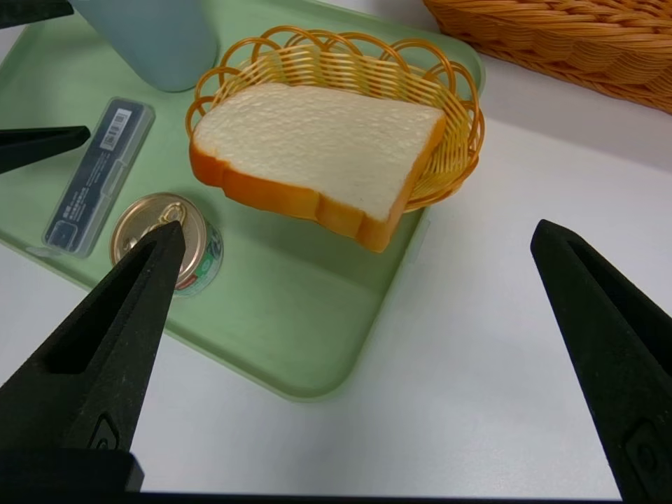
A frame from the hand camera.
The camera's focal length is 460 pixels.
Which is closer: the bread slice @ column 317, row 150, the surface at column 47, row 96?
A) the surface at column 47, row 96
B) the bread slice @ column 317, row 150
B)
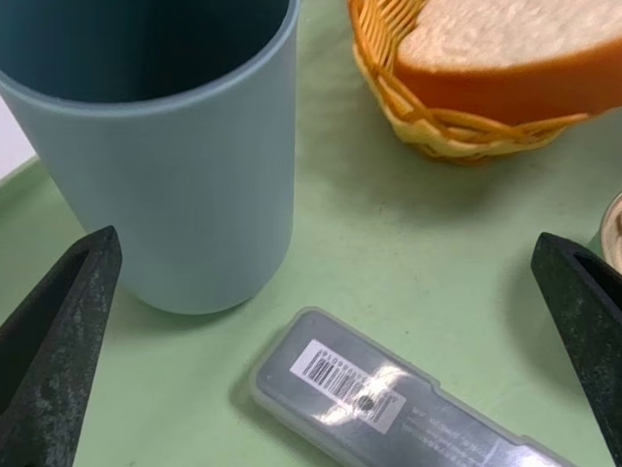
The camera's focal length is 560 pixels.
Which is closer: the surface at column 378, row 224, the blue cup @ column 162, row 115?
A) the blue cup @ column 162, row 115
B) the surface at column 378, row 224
A)
